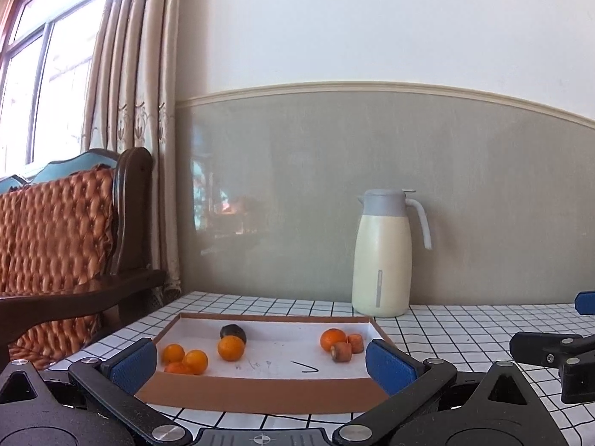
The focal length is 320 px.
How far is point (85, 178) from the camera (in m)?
0.78
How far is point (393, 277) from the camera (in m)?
0.63
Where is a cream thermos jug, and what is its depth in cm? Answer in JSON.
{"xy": [384, 254], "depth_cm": 62.9}
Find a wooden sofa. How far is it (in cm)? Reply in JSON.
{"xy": [28, 260], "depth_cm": 80.5}
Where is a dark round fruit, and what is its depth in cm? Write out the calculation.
Pixel: (233, 332)
Opposite edges: (220, 329), (245, 335)
Size in pixels = sqrt((245 - 220)^2 + (335 - 329)^2) = 26 px
Real size: about 4.1 cm
Depth = focal length * real size / size in pixels = 320 * 4.1 / 26 = 50.5 cm
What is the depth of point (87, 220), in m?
0.75
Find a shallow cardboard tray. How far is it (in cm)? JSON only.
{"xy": [263, 390], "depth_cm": 32.6}
